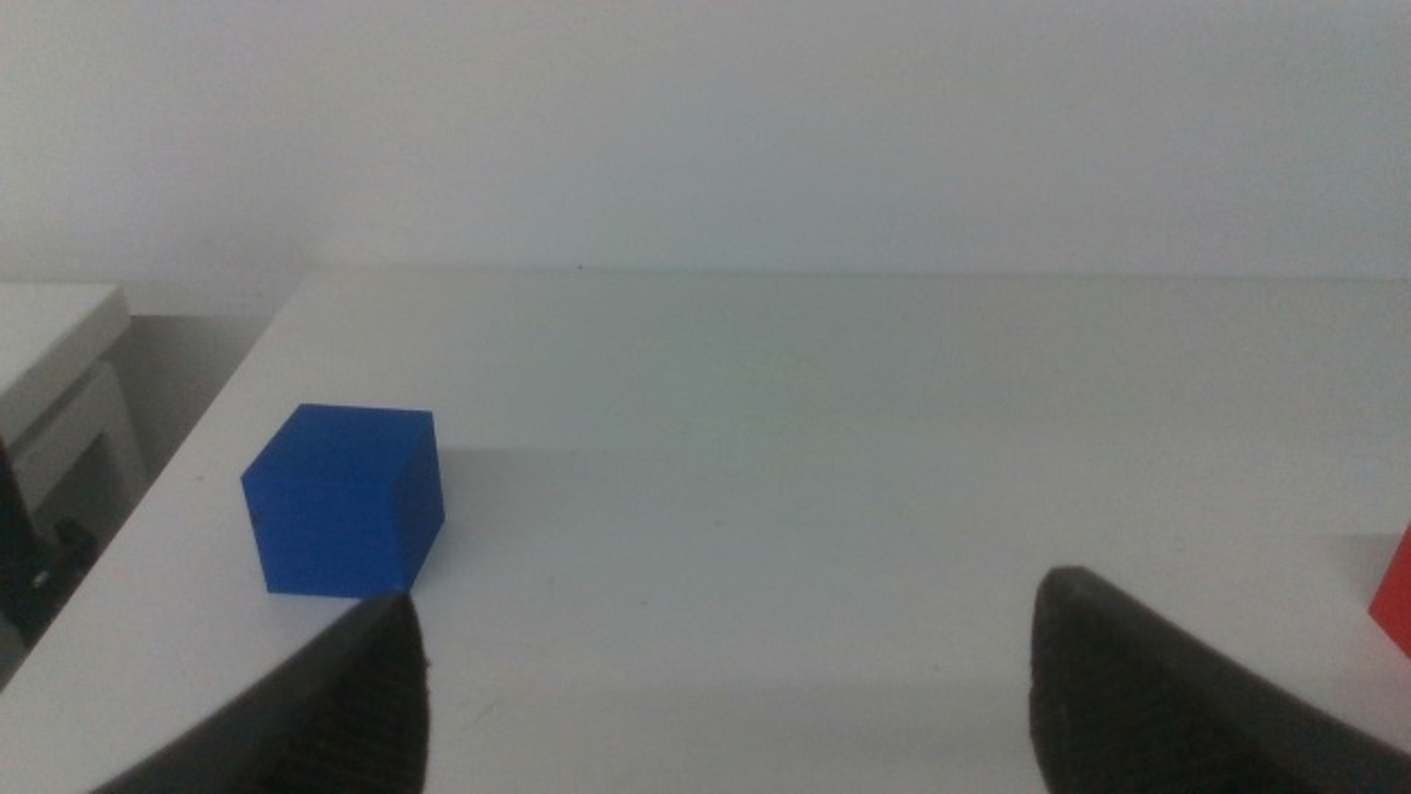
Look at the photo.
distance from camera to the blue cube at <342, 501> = 34 centimeters.
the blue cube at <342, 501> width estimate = 7 centimeters.
